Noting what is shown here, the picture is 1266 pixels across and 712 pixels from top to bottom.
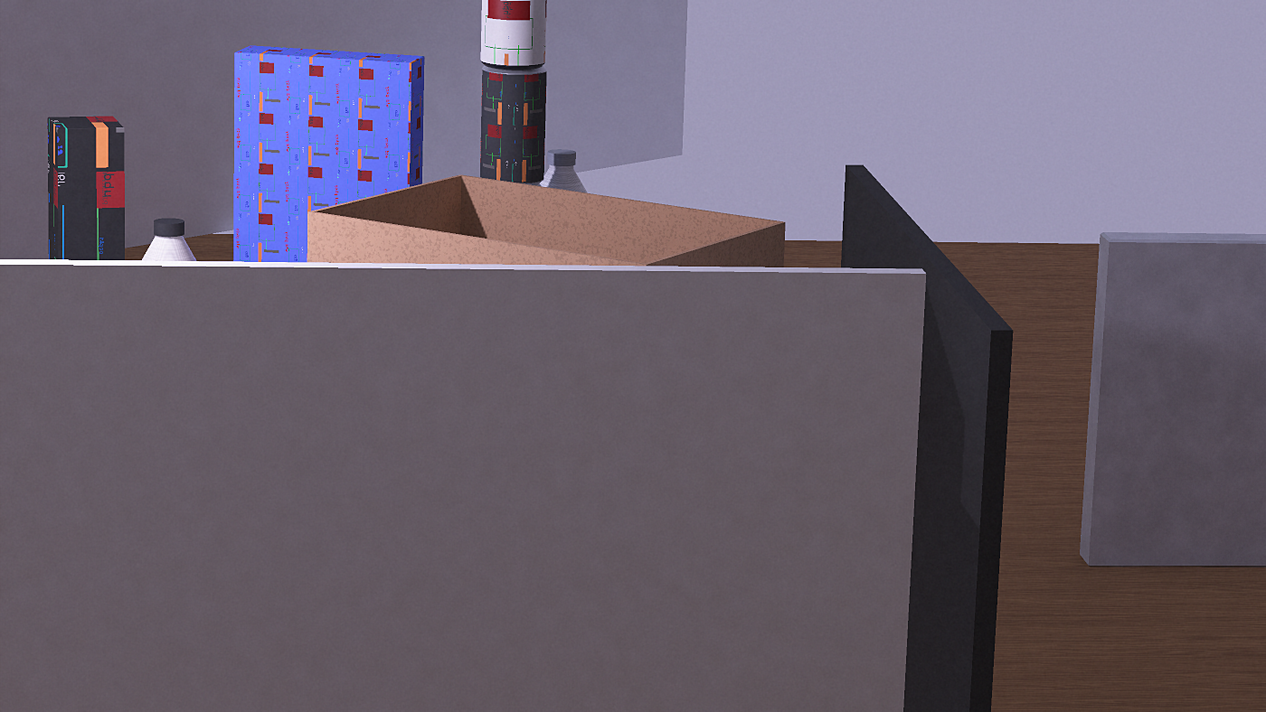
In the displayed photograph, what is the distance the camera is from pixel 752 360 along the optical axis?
9.834 feet

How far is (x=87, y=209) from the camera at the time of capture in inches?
138.19

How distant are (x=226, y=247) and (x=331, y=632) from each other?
492.9 centimetres

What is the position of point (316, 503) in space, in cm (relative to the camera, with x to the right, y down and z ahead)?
(-27.1, 12.7, 298.9)

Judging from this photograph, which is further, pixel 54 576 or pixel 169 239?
pixel 169 239

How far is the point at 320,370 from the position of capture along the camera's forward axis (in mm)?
2962

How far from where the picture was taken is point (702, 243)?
11.215 feet

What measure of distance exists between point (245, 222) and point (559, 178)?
33.3 centimetres

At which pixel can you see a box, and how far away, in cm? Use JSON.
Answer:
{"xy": [86, 188], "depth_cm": 350.5}

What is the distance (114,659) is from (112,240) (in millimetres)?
649

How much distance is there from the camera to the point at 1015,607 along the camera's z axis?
540.3 centimetres

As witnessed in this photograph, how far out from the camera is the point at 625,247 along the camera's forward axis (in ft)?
11.371

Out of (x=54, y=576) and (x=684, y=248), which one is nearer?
(x=54, y=576)

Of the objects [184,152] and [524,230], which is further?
[184,152]

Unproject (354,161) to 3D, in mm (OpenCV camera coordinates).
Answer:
(-287, -201, 3599)

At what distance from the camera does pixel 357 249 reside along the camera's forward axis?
3.321m

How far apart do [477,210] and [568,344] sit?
1.965 feet

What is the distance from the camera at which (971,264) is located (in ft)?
26.094
